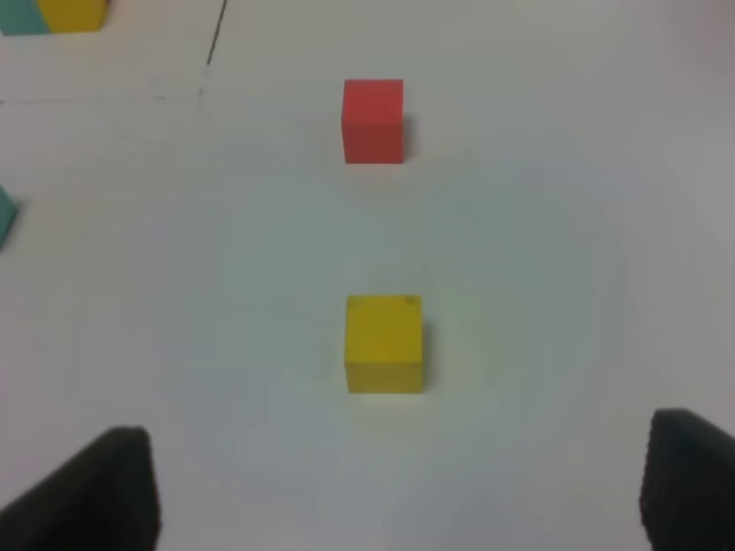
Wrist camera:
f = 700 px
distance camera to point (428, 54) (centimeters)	55.0
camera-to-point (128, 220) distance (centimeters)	45.8
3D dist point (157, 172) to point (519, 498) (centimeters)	31.6
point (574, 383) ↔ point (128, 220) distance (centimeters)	29.4
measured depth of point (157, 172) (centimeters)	48.3
